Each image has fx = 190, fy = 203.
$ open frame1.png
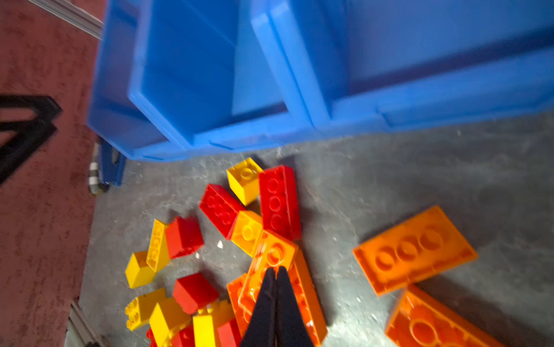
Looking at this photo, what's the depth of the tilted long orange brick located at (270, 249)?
Approx. 7 inches

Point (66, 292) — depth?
Approx. 21 inches

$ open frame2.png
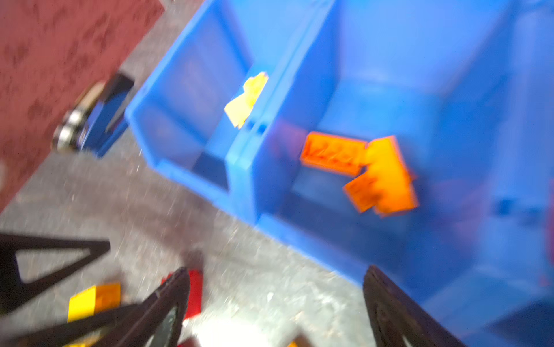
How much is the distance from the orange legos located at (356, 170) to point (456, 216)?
Approx. 4 inches

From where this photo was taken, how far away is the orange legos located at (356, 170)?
Approx. 8 inches

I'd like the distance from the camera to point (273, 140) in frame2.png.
Approx. 6 inches

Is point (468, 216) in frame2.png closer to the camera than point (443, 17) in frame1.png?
Yes

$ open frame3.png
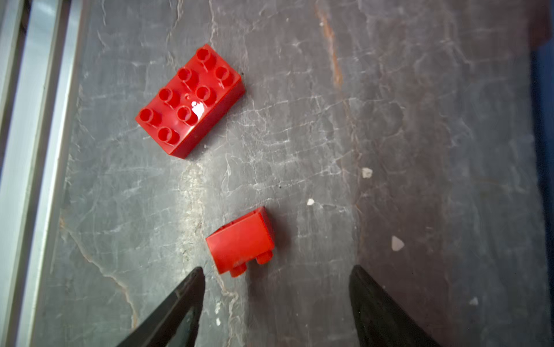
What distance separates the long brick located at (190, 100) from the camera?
Approx. 5 inches

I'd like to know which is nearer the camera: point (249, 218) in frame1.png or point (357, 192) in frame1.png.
Point (357, 192) in frame1.png

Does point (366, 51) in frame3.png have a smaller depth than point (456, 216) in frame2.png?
No

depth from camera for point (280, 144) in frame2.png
Approx. 7 inches

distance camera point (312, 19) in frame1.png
Approx. 4 inches

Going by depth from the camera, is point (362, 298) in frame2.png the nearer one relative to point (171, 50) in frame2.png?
Yes

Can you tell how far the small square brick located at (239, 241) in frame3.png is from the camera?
Approx. 4 inches

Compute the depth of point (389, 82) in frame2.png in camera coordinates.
Approx. 10 inches

